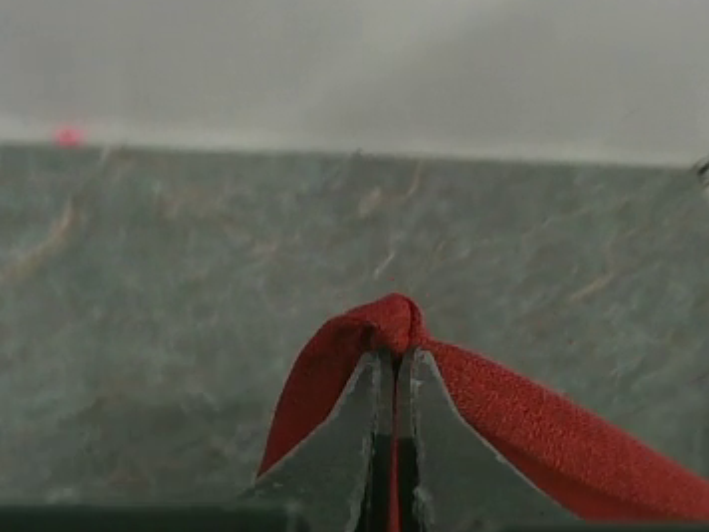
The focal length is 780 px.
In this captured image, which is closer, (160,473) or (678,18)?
(160,473)

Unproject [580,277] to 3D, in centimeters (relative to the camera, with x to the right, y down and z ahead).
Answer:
(24.0, 1.3, 81.6)

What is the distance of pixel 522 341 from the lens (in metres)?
0.747

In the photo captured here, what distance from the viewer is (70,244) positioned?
61.2 cm

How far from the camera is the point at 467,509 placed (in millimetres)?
75

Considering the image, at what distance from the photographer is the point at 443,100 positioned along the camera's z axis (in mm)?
741

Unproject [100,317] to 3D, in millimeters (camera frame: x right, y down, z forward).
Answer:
(-189, 39, 596)

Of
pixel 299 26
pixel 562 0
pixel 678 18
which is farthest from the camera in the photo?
pixel 678 18

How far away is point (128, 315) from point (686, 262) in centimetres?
63.7

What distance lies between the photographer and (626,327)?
81.2 cm

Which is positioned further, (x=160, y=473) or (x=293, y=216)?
(x=293, y=216)

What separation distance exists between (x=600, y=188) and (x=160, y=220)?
510 mm

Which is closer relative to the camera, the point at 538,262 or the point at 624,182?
the point at 538,262

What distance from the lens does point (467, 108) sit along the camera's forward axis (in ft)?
2.498

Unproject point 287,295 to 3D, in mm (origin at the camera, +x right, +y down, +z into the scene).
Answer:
(-56, 25, 667)

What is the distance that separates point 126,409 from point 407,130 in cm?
37.9

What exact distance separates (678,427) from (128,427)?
0.539m

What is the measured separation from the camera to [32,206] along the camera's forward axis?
2.010 feet

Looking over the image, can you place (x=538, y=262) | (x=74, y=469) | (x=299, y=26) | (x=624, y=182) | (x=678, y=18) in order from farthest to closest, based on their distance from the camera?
(x=624, y=182) > (x=538, y=262) > (x=678, y=18) > (x=299, y=26) > (x=74, y=469)

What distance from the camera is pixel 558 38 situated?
689mm

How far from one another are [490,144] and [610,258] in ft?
0.603

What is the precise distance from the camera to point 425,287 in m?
0.729

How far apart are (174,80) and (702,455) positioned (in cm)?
62.3
